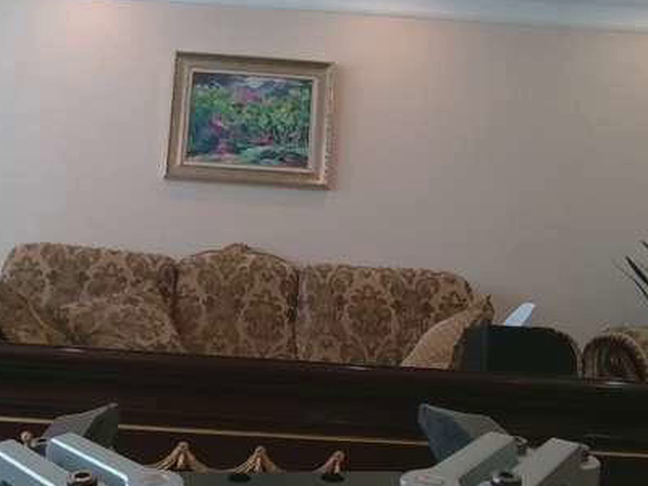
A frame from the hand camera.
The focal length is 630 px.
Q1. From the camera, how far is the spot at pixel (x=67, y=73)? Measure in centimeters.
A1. Somewhere near 309.1 centimeters.

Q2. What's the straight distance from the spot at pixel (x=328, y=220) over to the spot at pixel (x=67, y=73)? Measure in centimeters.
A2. Estimated: 151.4 centimeters.

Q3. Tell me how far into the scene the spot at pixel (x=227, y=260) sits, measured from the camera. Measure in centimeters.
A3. 279.2 centimeters or so.

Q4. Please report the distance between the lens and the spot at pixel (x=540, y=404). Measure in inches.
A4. I'd say 36.7 inches.

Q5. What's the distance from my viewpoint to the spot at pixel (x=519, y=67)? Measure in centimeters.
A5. That's 344.8 centimeters.

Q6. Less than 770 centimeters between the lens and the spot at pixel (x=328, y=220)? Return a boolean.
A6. True

